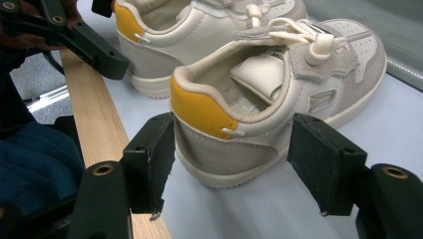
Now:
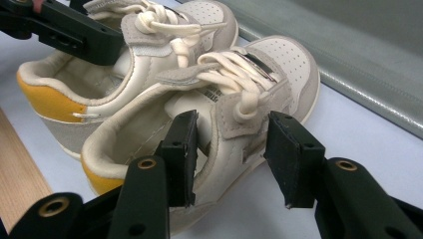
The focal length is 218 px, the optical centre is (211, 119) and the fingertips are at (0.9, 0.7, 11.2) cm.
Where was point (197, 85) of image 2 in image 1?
[268, 41]
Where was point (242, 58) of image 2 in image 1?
[310, 27]
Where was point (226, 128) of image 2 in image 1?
[298, 67]
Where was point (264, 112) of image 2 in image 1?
[332, 66]
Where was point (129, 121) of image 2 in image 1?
[203, 74]
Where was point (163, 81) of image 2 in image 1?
[238, 36]
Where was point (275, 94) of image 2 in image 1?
[343, 54]
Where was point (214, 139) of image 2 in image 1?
[287, 77]
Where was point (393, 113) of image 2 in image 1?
out of view
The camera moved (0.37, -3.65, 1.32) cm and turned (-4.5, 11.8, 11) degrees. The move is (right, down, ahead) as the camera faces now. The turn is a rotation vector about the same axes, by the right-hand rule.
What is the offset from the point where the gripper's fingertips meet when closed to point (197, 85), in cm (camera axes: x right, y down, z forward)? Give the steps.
In image 1: (268, 41)
Lens distortion: small
Without the rotation = (268, 41) rotated by (4.5, -11.8, -11) degrees = (206, 18)
Disparity in y = 18 - 85 = -67 px
Pixels from centre = 18 - 119 = -101 px
Depth = (focal length * move down - pixels from centre * move ahead) / disparity = (218 * (-3.65) - (-101) * 1.32) / (-67) = (-795.7 - (-133.32)) / (-67) = -662.38 / (-67) = 9.9 cm
Right of the camera = (x - centre x) * depth / focal length = (197 - 211) * 9.9 / 218 = -0.6 cm
Down from the camera = (y - centre y) * depth / focal length = (85 - 119) * 9.9 / 218 = -1.5 cm
From the fingertips = (right, down, depth) - fingertips = (-0.6, -1.5, 9.9) - (0.9, 0.7, 11.2) = (-1.5, -2.2, -1.3) cm
If I closed now, would that point be between the fingertips? no
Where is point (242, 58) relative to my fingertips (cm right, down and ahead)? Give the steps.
In image 1: (310, 27)
Lens distortion: small
Without the rotation = (310, 27) rotated by (4.5, -11.8, -11) degrees = (243, 0)
Disparity in y = 0 - 58 = -58 px
Pixels from centre = 0 - 119 = -119 px
Depth = (focal length * move down - pixels from centre * move ahead) / disparity = (218 * (-3.65) - (-119) * 1.32) / (-58) = (-795.7 - (-157.08)) / (-58) = -638.62 / (-58) = 11.0 cm
Right of the camera = (x - centre x) * depth / focal length = (242 - 211) * 11.0 / 218 = 1.6 cm
Down from the camera = (y - centre y) * depth / focal length = (58 - 119) * 11.0 / 218 = -3.1 cm
From the fingertips = (right, down, depth) - fingertips = (1.6, -3.1, 11.0) - (0.9, 0.7, 11.2) = (0.7, -3.8, -0.2) cm
If I closed now, would that point be between the fingertips? no
